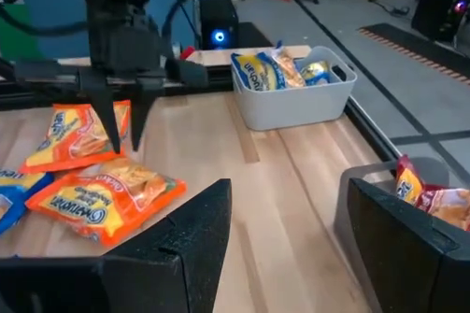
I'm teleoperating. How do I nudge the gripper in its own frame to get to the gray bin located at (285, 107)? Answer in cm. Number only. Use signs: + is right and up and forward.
1.5, -6.0, 37.6

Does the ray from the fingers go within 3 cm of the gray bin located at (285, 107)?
nope

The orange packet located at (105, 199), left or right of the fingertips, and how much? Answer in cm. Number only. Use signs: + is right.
-19.4

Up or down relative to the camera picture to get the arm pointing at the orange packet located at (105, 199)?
down

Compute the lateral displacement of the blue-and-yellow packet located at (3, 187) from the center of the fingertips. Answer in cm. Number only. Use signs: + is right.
-31.9

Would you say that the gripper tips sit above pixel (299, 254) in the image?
yep

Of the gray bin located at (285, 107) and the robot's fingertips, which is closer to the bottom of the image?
the robot's fingertips

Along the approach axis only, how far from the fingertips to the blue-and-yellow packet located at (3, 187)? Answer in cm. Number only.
21.4

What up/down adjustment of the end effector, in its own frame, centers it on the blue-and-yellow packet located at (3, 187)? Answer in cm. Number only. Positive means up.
-11.4

